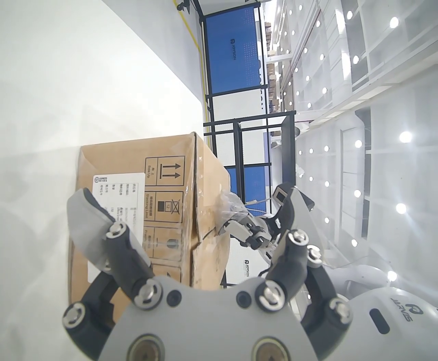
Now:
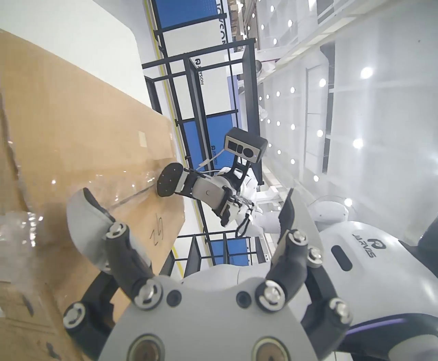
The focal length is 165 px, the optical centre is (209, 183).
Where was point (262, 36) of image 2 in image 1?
[297, 100]
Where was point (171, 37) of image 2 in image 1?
[219, 100]
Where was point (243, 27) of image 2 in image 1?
[279, 93]
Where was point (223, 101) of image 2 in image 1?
[258, 154]
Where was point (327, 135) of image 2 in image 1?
[366, 196]
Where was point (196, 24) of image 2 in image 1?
[241, 91]
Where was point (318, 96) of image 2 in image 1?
[354, 156]
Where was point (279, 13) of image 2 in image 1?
[314, 82]
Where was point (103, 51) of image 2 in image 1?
[183, 117]
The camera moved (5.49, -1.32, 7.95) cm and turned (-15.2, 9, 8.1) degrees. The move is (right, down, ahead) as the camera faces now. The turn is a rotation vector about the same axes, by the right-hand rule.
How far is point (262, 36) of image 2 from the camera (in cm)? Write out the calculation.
Same point in image 1: (297, 100)
Lens distortion: too large to triangulate
Depth ≈ 429.5 cm
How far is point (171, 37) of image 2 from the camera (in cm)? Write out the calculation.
Same point in image 1: (219, 100)
Lens distortion: too large to triangulate
Depth ≈ 248.0 cm
